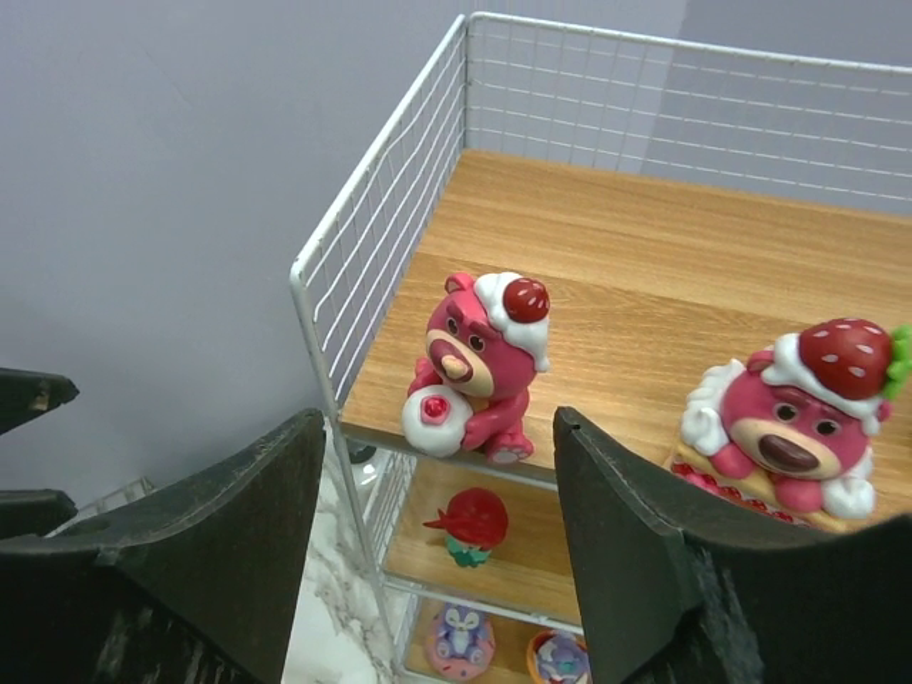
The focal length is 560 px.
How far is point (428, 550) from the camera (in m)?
0.333
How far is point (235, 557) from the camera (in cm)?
9.1
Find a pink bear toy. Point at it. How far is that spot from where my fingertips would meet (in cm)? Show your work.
Where the fingertips would meet: at (436, 419), depth ≈ 14.9 cm
Pink bear toy: at (486, 341), depth ≈ 15.3 cm
Ahead = object depth - fingertip depth = 15.3 - 14.9 = 0.4 cm
Right of the fingertips ≈ 1.3 cm
Down from the fingertips ≈ -2.1 cm
Total distance = sqrt(ahead^2 + right^2 + down^2) = sqrt(0.4^2 + 1.3^2 + (-2.1)^2) = 2.5 cm
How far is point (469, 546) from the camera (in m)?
0.309
